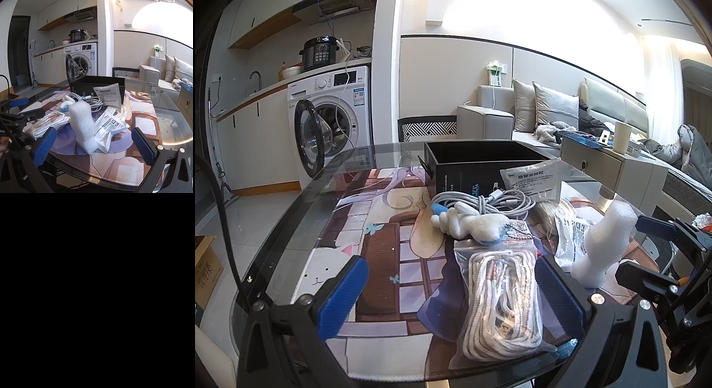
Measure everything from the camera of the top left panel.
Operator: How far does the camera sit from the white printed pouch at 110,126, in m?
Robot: 0.184 m
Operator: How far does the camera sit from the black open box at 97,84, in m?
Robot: 0.258 m
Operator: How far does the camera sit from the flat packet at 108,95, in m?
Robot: 0.242 m
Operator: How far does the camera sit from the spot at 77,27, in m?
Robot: 1.668 m
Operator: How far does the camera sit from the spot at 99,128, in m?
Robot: 0.181 m
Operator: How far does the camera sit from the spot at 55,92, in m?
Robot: 0.417 m
